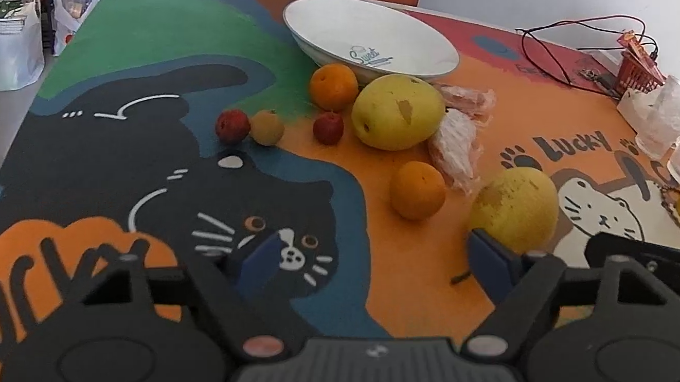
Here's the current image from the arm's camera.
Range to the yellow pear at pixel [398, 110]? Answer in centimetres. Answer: ~27.5cm
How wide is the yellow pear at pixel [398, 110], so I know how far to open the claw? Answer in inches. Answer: ~2.9in
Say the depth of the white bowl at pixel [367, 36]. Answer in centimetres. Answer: ~46.5cm
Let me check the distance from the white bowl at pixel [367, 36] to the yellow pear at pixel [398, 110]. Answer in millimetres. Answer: ~221mm
